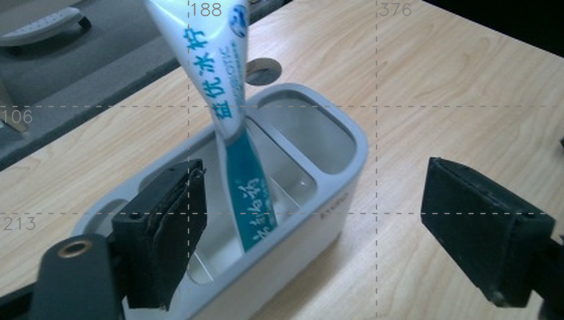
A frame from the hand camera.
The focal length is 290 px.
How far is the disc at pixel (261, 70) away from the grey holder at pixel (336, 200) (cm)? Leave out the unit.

25.4

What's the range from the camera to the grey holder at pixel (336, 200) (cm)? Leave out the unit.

14.7

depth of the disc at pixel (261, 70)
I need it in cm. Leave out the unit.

36.0

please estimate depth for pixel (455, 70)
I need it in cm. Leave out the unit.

32.6

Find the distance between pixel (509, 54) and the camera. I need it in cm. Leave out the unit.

33.2

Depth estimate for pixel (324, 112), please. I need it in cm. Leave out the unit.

16.8

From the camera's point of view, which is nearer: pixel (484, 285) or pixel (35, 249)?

pixel (484, 285)

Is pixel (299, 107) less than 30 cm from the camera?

yes

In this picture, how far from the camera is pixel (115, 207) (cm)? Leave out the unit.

15.0

